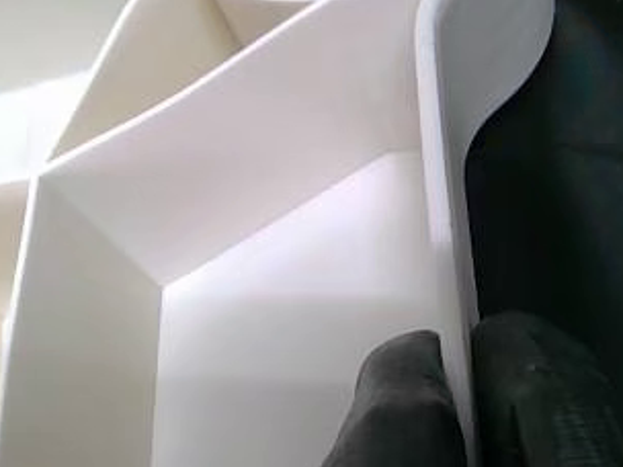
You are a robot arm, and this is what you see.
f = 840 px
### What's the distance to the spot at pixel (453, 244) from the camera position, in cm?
9.5 cm

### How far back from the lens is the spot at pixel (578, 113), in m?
0.141 m

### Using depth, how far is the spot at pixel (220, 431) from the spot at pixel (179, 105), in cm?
5.3 cm

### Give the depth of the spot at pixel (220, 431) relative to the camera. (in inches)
5.4 in

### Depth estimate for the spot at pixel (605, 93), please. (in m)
0.141 m

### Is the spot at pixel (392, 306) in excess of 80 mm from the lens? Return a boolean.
True

